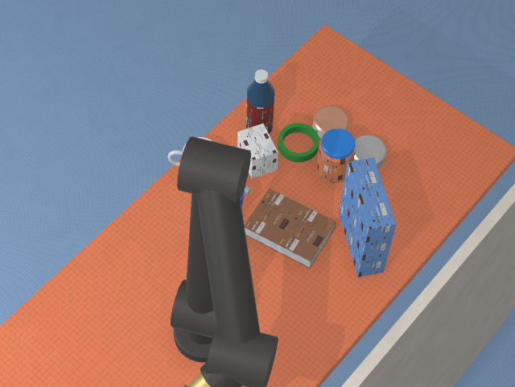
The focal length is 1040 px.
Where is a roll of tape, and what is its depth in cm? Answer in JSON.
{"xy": [301, 130], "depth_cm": 251.6}
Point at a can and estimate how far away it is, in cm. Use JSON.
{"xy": [370, 149], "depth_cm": 246.1}
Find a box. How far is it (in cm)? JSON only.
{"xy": [366, 217], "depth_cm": 215.2}
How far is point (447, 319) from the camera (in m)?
1.979
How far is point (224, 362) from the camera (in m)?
1.843
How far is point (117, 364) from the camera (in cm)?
220.2
